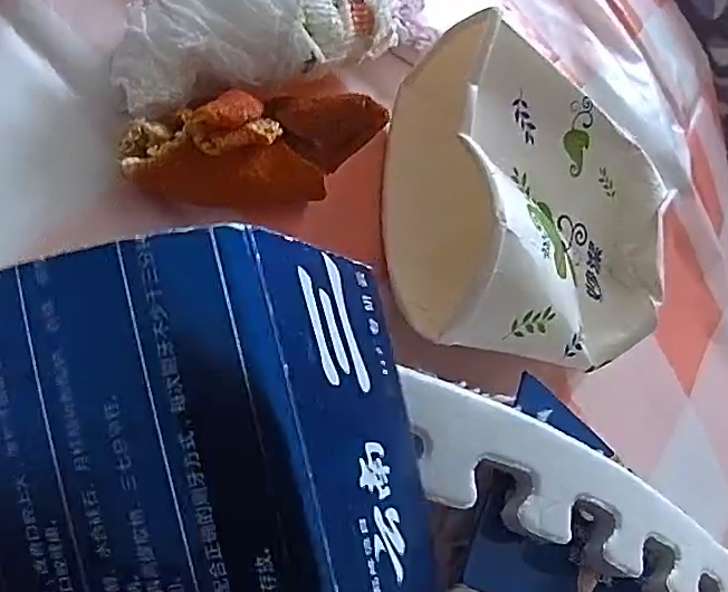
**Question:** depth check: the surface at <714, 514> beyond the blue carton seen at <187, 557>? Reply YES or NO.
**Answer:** YES

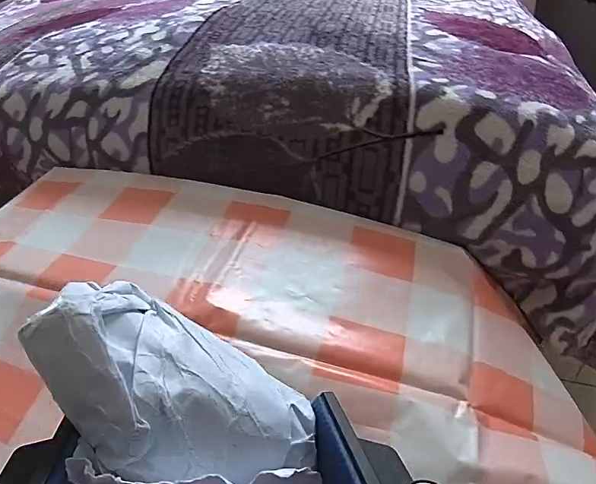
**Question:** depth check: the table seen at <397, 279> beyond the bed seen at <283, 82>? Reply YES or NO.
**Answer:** NO

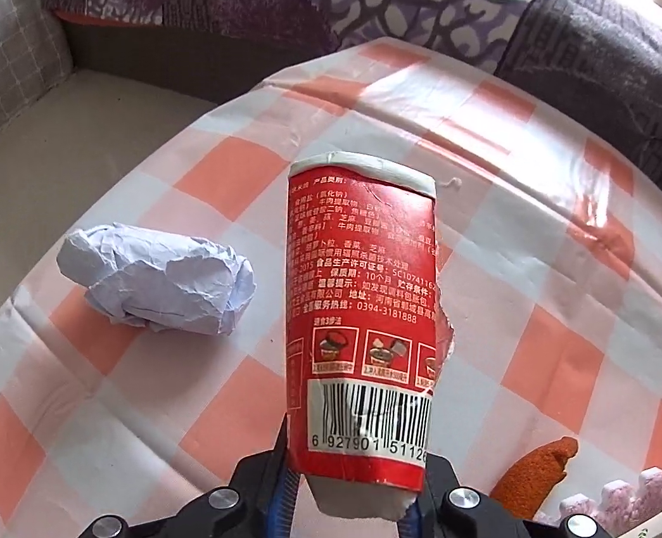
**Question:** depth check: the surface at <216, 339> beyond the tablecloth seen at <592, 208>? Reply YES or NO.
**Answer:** NO

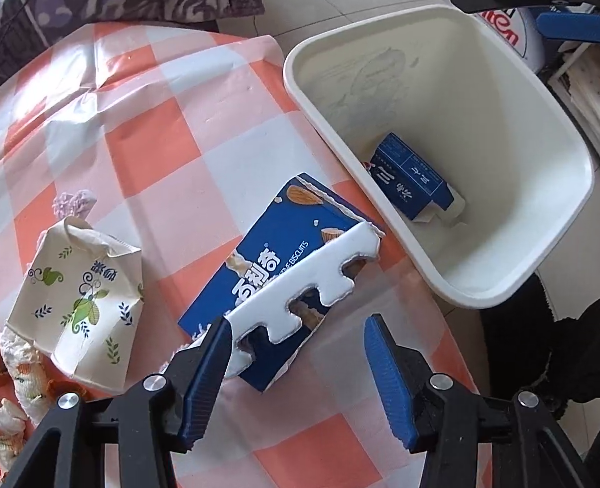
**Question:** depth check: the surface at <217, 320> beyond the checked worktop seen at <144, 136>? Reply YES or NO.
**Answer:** NO

